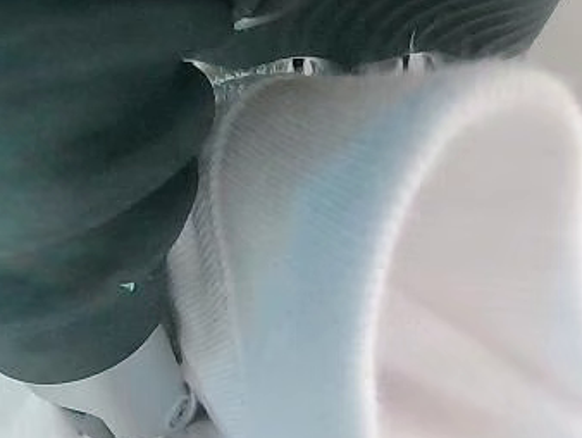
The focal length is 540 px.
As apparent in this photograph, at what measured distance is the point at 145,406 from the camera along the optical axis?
7.9 centimetres

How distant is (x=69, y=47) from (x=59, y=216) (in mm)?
16

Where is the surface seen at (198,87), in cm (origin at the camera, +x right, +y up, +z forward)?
(-1.0, 1.3, 6.0)

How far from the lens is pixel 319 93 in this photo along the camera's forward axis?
67mm

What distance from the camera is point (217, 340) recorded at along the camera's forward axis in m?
0.070

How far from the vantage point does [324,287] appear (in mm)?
62

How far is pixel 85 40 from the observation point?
4.7 centimetres

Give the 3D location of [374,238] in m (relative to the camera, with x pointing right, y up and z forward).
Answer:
(0.009, -0.002, 0.058)

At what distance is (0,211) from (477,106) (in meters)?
0.048

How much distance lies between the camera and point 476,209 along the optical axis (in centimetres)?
7.0

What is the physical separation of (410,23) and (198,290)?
1.75 inches

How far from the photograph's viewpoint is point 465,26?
0.080 metres

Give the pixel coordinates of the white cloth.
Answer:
(517,402)

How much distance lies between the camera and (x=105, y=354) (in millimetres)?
70
